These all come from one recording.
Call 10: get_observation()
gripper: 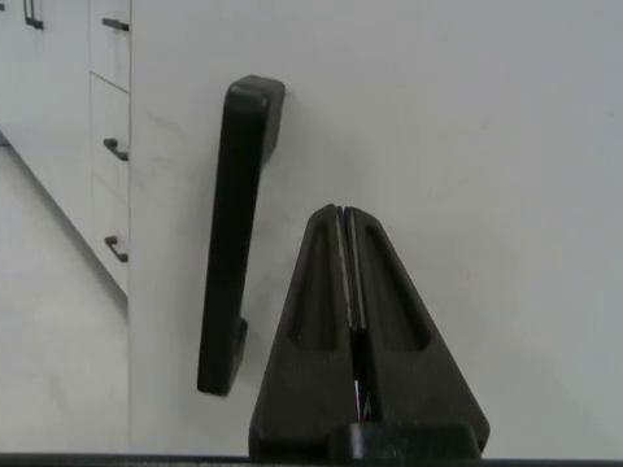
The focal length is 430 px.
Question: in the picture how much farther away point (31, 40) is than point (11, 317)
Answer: 0.20 metres.

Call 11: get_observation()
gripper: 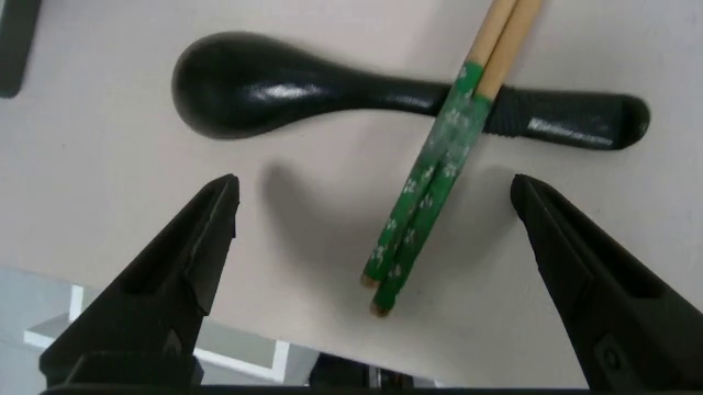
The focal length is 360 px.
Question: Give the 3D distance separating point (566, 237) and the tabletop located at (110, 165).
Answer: 0.20 metres.

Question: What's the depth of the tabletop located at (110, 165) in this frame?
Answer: 0.18 metres.

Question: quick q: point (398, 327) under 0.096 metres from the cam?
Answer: Nope.

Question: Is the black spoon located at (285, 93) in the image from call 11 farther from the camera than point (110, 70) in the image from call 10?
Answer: Nope.

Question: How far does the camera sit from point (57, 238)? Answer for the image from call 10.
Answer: 1.40 metres.

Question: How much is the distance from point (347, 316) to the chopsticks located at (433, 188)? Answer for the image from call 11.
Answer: 0.07 metres.

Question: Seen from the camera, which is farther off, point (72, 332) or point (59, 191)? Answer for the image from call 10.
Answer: Point (59, 191).

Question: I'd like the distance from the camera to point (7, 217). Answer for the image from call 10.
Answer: 1.47 metres.

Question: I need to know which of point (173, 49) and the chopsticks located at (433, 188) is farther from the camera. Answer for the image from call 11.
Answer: Point (173, 49).

